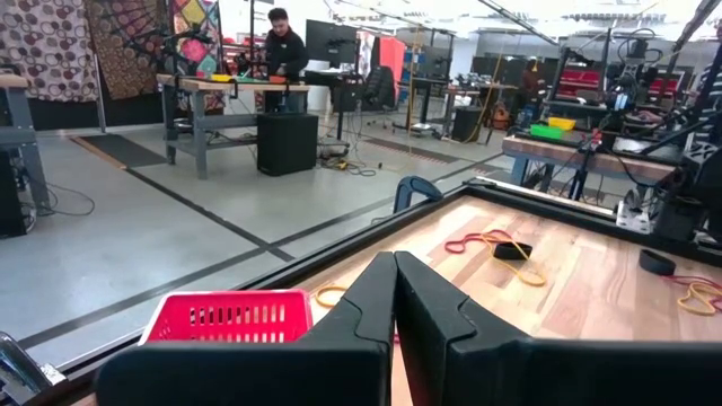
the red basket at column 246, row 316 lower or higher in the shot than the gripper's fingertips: lower
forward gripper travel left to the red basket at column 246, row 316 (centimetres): 14.8
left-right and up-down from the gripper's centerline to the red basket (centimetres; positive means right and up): (-10.4, -12.7)
